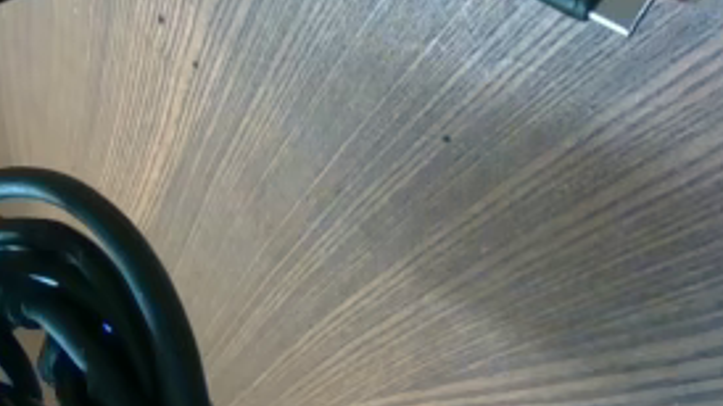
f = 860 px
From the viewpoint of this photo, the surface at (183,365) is 9.4 cm away.
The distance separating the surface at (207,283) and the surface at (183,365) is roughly 30.0 cm.
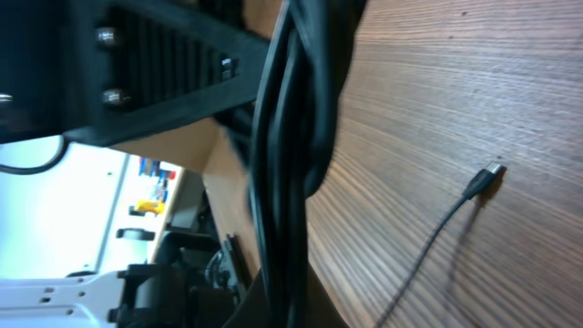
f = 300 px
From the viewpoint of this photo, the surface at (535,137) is 16.9 cm away.
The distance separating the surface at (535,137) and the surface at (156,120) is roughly 20.1 cm.
